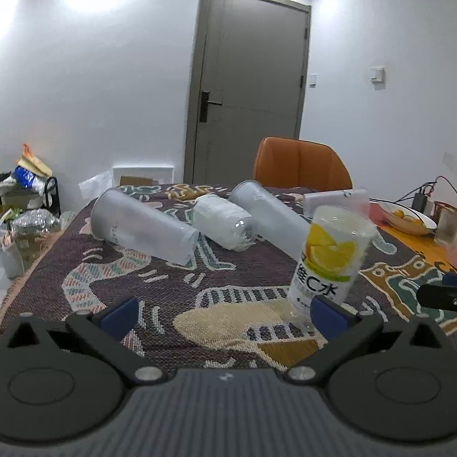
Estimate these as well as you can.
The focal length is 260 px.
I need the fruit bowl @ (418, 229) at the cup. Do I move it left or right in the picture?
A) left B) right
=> A
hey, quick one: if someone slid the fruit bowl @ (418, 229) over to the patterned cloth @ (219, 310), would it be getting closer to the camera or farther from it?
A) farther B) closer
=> B
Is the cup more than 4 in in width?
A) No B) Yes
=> A
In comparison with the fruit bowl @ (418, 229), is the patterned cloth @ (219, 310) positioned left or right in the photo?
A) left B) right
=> A
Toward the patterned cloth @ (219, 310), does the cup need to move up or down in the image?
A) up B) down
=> B
